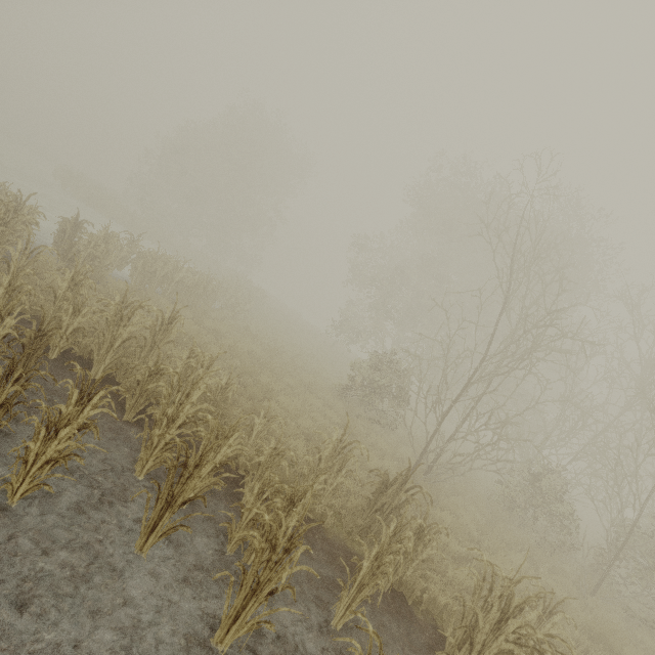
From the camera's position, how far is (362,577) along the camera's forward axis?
14.1 ft

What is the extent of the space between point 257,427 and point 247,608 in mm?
3343

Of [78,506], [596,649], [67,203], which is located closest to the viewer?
[78,506]

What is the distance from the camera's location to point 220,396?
677cm

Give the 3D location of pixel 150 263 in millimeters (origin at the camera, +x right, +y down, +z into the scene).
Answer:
(-7256, -2629, 13461)

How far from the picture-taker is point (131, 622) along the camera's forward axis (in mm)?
3203

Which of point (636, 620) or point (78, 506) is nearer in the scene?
point (78, 506)

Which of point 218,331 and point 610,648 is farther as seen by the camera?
point 218,331

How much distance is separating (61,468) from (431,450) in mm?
8932

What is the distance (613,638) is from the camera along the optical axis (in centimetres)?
698

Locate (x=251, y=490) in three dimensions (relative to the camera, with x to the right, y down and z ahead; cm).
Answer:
(-127, 272, 546)

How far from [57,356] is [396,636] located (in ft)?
24.7

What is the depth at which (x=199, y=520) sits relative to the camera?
4.71m

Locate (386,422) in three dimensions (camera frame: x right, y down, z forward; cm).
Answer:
(243, 391, 1353)

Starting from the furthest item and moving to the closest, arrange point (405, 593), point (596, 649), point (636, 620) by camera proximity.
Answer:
point (636, 620)
point (596, 649)
point (405, 593)

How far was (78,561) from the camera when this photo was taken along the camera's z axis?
3.42m

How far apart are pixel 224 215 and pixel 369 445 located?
2868cm

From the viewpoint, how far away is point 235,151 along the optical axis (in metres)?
29.8

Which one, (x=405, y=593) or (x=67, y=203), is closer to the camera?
(x=405, y=593)

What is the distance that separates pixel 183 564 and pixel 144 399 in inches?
109

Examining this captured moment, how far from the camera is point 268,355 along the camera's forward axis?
13.9 m

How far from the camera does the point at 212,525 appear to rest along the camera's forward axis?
4.75m
